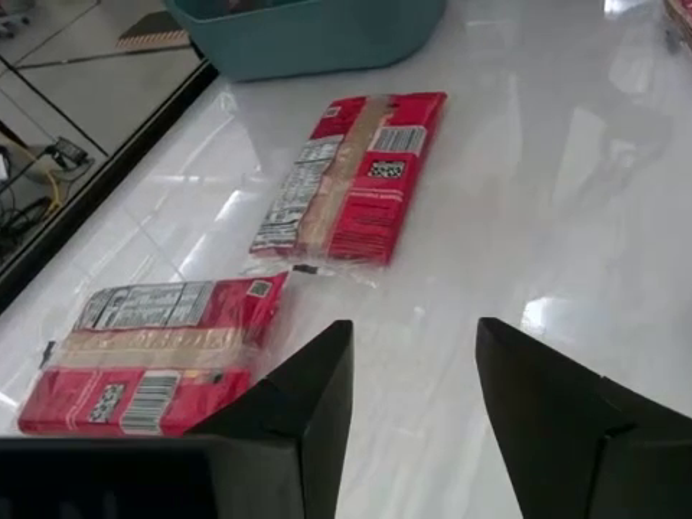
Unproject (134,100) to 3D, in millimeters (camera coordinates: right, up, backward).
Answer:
(-1288, 975, -2926)

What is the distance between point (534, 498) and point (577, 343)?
0.149 metres

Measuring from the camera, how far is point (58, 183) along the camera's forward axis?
8.243ft

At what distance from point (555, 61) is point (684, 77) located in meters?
0.088

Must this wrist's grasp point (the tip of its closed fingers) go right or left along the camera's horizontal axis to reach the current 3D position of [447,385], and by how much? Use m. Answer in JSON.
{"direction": "right", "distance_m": 0.032}

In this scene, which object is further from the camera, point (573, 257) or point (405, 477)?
point (573, 257)

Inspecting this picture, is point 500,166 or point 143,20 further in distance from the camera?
point 143,20

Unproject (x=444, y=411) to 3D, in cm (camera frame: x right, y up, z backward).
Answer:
(4.5, -6.9, -20.9)

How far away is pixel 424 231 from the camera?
283mm

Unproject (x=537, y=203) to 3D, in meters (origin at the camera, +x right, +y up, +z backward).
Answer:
(0.111, 0.032, -0.264)

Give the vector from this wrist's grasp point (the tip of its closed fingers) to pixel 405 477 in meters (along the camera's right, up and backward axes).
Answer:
(0.010, -0.073, -0.088)

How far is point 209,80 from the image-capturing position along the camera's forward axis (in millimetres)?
537

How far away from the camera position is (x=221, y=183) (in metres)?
0.397

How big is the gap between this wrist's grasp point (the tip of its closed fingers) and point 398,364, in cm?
12.8

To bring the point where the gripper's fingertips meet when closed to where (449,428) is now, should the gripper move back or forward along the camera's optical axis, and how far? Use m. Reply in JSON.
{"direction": "forward", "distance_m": 0.094}

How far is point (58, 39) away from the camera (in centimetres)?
437.2

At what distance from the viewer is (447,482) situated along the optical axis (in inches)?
7.44

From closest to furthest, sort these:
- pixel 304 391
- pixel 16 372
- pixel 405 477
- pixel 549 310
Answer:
pixel 304 391
pixel 405 477
pixel 549 310
pixel 16 372

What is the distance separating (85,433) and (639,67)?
41.6 centimetres

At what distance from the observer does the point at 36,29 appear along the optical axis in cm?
454.5

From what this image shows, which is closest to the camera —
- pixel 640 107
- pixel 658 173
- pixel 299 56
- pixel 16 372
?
pixel 658 173

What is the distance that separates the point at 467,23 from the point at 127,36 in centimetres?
415.0

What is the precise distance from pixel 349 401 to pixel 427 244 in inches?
7.40

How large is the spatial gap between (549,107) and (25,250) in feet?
1.431

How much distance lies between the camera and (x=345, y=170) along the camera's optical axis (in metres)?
0.323

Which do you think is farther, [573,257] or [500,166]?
[500,166]

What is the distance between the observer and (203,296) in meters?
0.296
